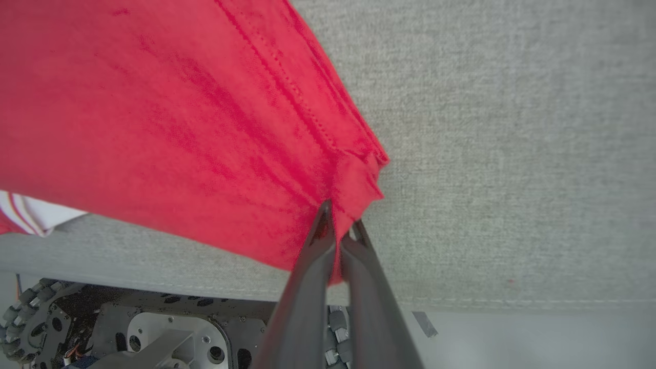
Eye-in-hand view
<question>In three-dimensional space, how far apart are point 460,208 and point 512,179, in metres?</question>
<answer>Approx. 0.024 m</answer>
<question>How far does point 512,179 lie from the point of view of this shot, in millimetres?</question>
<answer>Approx. 104 mm</answer>
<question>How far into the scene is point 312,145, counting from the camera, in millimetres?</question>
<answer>Approx. 108 mm</answer>
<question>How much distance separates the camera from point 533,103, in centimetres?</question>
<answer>Approx. 9.6 cm</answer>
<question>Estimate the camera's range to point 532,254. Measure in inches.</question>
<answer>Approx. 4.3 in</answer>
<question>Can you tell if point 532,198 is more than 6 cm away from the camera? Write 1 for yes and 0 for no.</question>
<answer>1</answer>
